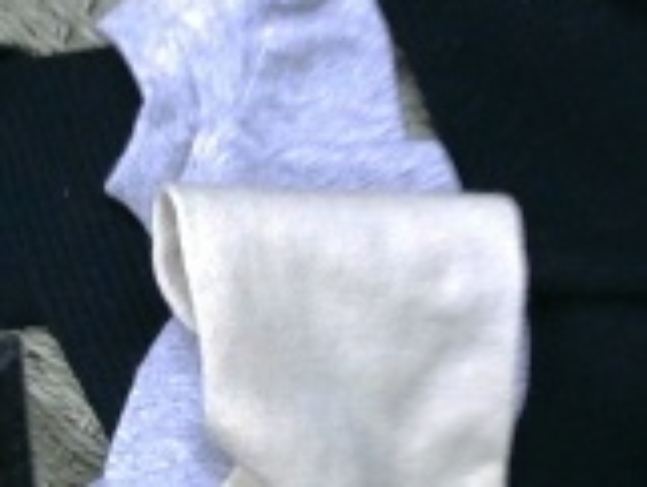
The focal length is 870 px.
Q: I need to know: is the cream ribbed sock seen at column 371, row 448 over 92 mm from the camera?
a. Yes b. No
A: a.
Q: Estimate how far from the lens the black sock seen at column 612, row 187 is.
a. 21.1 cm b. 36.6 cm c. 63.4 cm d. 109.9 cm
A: a.
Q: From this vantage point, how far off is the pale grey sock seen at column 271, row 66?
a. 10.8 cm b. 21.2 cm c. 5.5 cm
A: b.
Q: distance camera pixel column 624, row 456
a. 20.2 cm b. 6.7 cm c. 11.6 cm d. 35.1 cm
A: a.
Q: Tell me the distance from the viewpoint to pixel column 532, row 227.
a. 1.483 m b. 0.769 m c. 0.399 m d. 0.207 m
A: d.
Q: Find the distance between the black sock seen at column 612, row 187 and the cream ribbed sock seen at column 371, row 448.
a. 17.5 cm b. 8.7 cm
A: b.
